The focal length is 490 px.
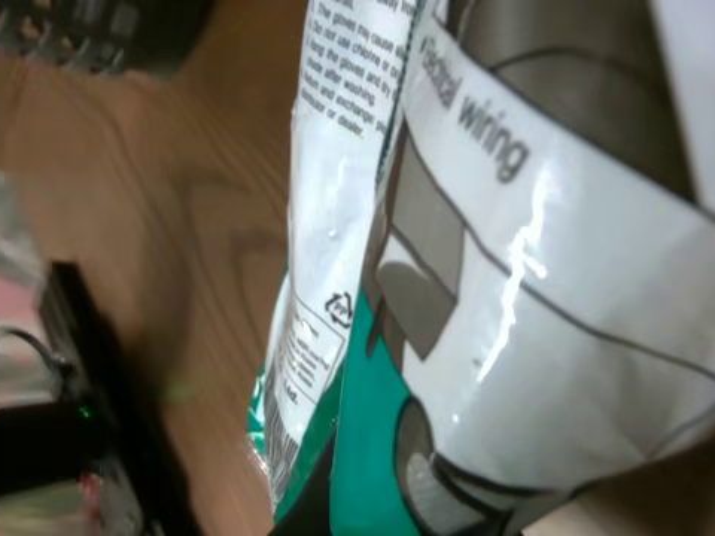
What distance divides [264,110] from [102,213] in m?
0.248

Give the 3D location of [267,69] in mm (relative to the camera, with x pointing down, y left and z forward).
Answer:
(-125, 56, 305)

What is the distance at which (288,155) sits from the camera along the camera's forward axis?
0.284 meters

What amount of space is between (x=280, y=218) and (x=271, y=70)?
0.095 m

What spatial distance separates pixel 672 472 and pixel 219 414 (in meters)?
0.252

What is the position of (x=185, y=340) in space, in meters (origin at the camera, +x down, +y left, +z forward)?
(0.051, 0.121, 0.347)

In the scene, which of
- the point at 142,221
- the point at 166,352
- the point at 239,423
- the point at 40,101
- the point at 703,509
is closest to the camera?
the point at 703,509

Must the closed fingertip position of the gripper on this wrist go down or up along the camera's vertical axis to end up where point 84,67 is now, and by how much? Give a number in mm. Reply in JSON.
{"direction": "up", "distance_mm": 178}

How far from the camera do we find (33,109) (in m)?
0.645

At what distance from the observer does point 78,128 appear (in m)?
0.525

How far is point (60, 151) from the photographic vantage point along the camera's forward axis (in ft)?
1.838

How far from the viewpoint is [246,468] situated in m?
0.291

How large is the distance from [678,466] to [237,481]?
0.784 ft

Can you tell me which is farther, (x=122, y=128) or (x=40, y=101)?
(x=40, y=101)

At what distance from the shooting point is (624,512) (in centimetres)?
15.4

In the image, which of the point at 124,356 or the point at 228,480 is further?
the point at 124,356

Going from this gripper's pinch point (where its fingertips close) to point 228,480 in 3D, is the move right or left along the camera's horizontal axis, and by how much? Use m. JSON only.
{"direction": "left", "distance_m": 0.084}

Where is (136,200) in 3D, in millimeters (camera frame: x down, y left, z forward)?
(-57, 187, 417)

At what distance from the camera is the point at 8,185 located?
2.314 feet

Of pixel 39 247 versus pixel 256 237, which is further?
pixel 39 247

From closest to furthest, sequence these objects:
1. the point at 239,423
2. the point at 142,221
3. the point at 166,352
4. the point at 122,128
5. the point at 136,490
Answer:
1. the point at 239,423
2. the point at 136,490
3. the point at 166,352
4. the point at 142,221
5. the point at 122,128

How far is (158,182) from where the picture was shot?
39.2 cm

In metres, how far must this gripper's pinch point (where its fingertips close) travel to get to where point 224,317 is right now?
0.239

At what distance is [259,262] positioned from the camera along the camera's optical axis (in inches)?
11.65

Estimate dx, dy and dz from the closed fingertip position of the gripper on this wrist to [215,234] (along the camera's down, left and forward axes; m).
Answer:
(-0.057, 0.100, 0.237)

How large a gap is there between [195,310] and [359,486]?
0.983 feet

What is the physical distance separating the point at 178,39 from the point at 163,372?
25.0cm
